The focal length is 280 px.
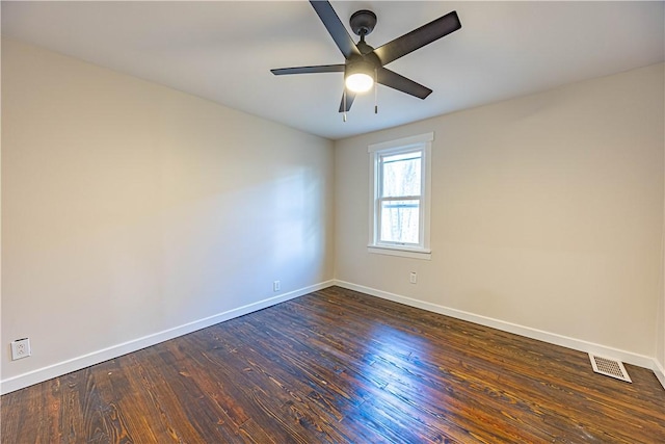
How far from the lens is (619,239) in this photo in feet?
7.52

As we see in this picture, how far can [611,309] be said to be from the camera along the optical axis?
2338mm

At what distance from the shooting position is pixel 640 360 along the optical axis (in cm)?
221

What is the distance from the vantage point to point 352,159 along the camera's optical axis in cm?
421

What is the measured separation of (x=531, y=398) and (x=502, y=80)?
247 centimetres

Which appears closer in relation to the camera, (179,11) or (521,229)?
(179,11)

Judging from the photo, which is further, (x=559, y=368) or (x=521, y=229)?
(x=521, y=229)

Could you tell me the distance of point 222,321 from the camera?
3.07 m

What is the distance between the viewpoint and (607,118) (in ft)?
7.60

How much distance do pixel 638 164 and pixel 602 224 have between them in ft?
1.70

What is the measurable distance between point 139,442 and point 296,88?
275cm

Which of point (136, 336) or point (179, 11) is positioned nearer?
point (179, 11)

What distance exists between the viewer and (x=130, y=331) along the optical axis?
243 centimetres

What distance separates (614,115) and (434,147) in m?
1.52

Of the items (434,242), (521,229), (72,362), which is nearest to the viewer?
(72,362)

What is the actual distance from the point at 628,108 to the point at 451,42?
5.42ft

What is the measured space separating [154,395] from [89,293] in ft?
3.29

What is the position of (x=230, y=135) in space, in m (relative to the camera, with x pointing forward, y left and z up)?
(3.08, 1.14, 0.96)

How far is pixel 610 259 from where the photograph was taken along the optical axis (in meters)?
2.33

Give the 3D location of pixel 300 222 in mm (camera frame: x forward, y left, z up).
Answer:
(3938, 451, 0)

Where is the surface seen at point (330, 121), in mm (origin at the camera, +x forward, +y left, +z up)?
(3477, 20, 1266)

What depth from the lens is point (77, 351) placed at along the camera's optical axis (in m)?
2.16

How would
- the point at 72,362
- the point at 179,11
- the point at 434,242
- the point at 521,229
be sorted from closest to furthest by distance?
the point at 179,11
the point at 72,362
the point at 521,229
the point at 434,242
